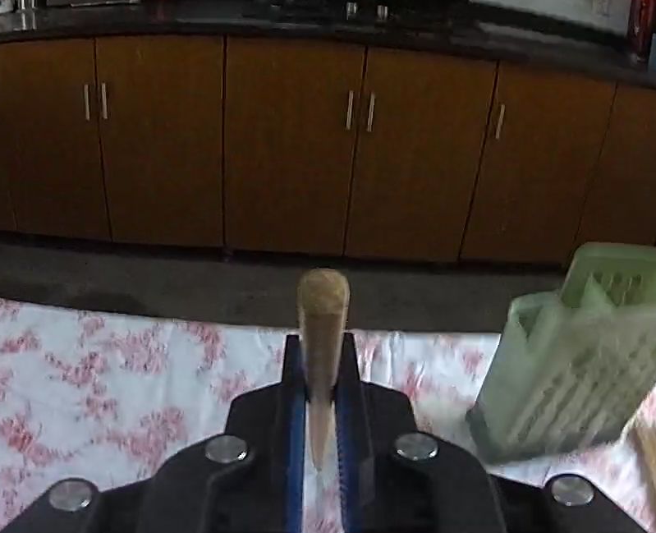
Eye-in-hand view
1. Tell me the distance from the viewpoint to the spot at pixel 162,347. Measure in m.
0.385
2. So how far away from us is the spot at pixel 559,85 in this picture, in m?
1.276
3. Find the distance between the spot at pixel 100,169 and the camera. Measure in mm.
1382
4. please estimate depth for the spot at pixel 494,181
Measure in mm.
1444
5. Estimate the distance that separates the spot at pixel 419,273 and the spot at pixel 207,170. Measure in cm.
74.3
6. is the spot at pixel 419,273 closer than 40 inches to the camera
No.
